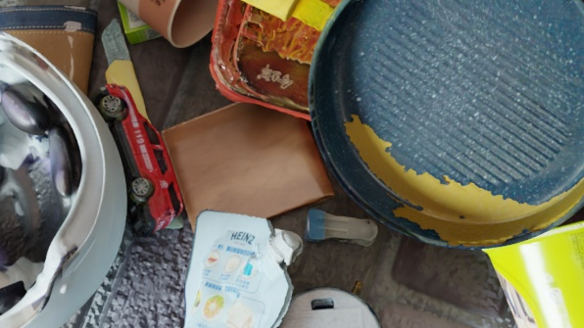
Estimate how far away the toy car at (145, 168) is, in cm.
68.9
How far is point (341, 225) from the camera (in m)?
0.68
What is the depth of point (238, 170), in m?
0.70
